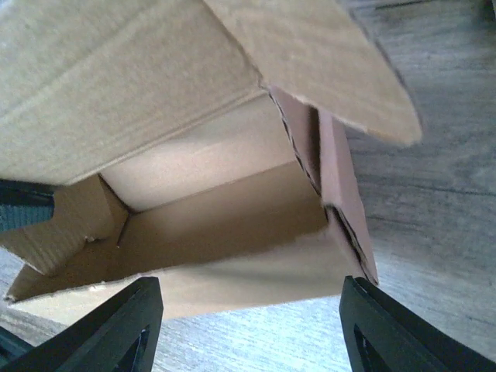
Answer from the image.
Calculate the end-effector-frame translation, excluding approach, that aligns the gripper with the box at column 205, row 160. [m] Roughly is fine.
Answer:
left: 0.03m, up: 0.01m
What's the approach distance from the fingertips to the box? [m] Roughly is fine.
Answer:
0.11m
